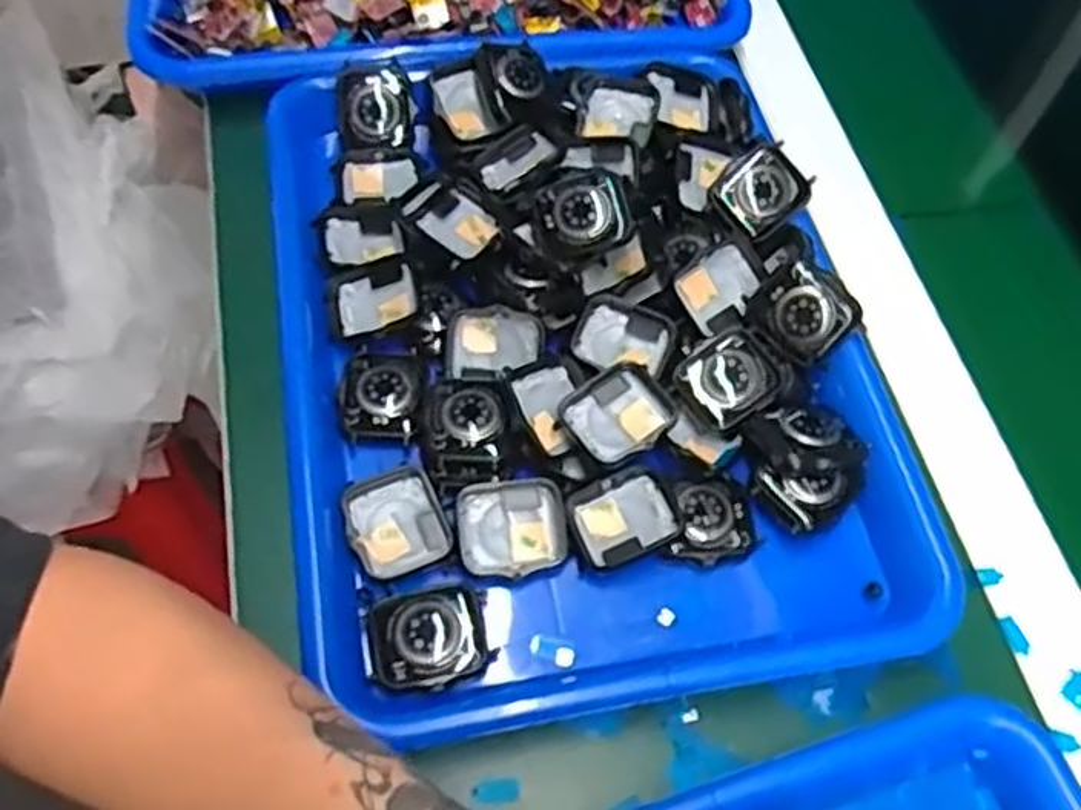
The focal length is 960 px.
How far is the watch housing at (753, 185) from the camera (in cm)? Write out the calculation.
Edges: (724, 219), (792, 162)
Physical size: about 4.2 cm
Size in pixels = sqrt((792 - 724)^2 + (219 - 162)^2) = 89 px
Distance from the camera = focal length * physical size / size in pixels = 960 * 4.2 / 89 = 45.3 cm
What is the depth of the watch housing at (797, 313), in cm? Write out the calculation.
Edges: (767, 343), (837, 278)
Physical size: about 4.2 cm
Size in pixels = sqrt((837 - 767)^2 + (343 - 278)^2) = 96 px
Distance from the camera = focal length * physical size / size in pixels = 960 * 4.2 / 96 = 42.0 cm
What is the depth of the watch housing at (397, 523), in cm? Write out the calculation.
Edges: (375, 476), (413, 572)
Physical size: about 4.1 cm
Size in pixels = sqrt((413 - 375)^2 + (572 - 476)^2) = 103 px
Distance from the camera = focal length * physical size / size in pixels = 960 * 4.1 / 103 = 38.2 cm
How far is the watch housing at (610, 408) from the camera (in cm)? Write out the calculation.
Edges: (580, 447), (657, 385)
Physical size: about 4.2 cm
Size in pixels = sqrt((657 - 580)^2 + (447 - 385)^2) = 99 px
Distance from the camera = focal length * physical size / size in pixels = 960 * 4.2 / 99 = 40.7 cm
